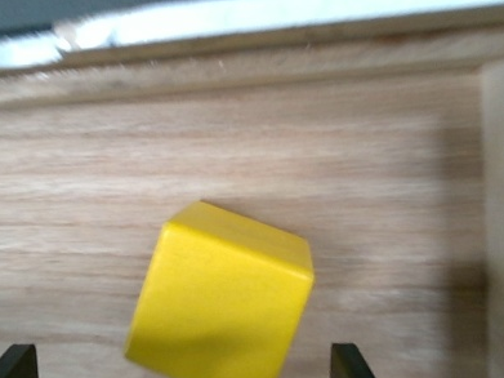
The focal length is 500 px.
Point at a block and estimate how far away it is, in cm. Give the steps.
Position in the image: (221, 302)
Edges: (146, 275), (297, 331)
Size in the image = sqrt((297 - 146)^2 + (331 - 275)^2) = 161 px
Physical size ≈ 5.4 cm
Distance = focal length * physical size / size in the image = 500 * 5.4 / 161 = 16.8 cm
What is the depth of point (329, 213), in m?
0.205
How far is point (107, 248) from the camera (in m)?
0.222
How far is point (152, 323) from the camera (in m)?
0.173
